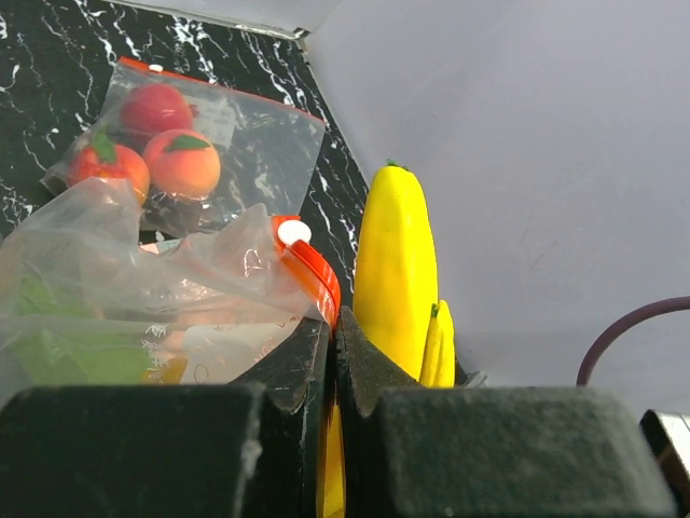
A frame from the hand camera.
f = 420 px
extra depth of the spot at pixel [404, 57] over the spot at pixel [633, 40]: 200 mm
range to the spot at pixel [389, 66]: 754 mm
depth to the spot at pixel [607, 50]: 552 mm
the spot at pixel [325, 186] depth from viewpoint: 694 mm
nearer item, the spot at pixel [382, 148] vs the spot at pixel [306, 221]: the spot at pixel [306, 221]
